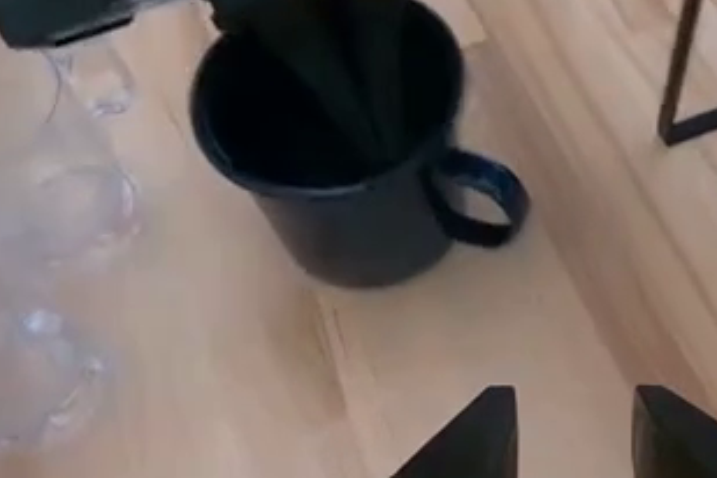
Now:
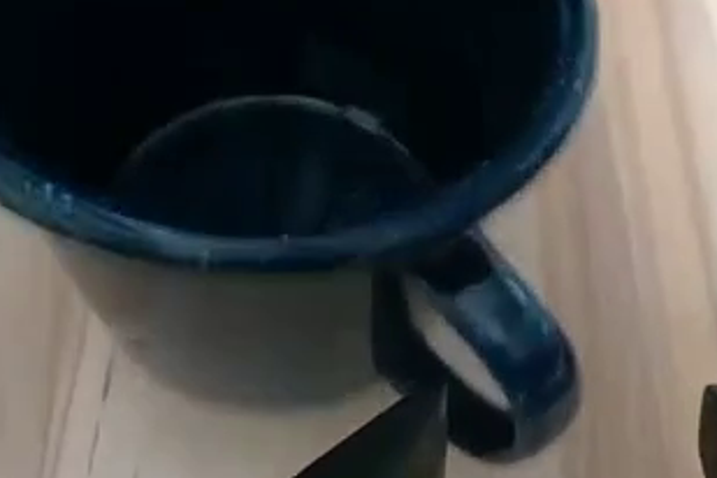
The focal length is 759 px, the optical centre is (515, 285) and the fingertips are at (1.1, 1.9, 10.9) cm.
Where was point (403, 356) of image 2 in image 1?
[455, 224]
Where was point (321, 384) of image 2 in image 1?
[424, 255]
